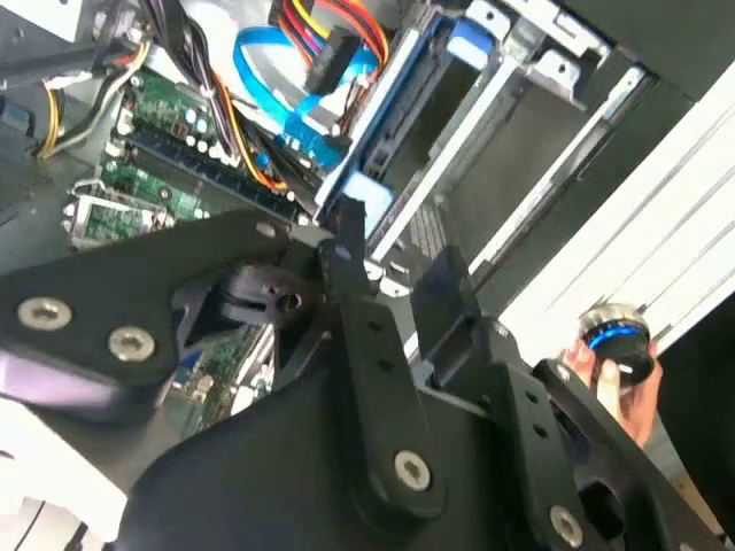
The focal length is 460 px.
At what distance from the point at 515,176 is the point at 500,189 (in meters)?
0.01

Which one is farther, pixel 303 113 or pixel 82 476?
pixel 303 113

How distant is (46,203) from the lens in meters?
0.31

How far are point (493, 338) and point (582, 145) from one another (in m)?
0.12

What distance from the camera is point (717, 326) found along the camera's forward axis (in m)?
0.46

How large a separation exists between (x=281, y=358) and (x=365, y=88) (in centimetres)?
19.7

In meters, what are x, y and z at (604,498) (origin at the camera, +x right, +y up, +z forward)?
(0.050, -0.047, 0.094)

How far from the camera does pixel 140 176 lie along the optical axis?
35.4 centimetres

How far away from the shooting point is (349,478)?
6.4 cm

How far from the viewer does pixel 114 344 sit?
2.48 inches

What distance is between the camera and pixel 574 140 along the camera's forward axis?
0.18m

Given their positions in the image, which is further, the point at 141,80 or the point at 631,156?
the point at 141,80

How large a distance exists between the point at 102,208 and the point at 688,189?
18.81 inches

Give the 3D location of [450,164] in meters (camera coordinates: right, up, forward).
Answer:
(0.067, 0.085, 0.358)

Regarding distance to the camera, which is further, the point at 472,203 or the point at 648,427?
the point at 648,427

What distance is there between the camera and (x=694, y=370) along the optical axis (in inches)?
19.69

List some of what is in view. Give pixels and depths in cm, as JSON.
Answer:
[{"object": "disk", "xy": [368, 191], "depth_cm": 20.7}]

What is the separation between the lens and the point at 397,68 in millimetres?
190
